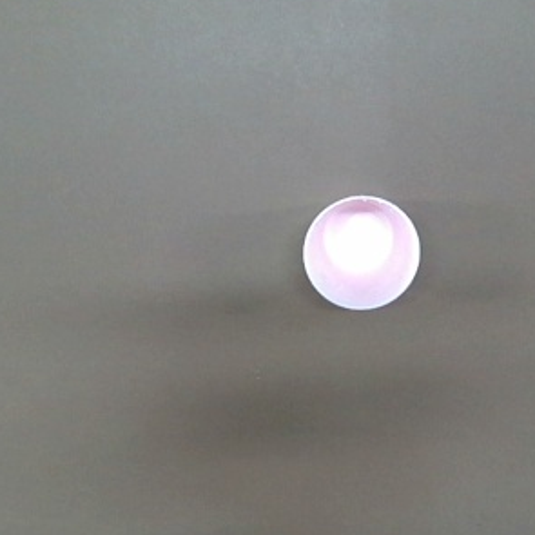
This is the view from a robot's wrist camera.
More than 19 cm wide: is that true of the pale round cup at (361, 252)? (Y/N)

N

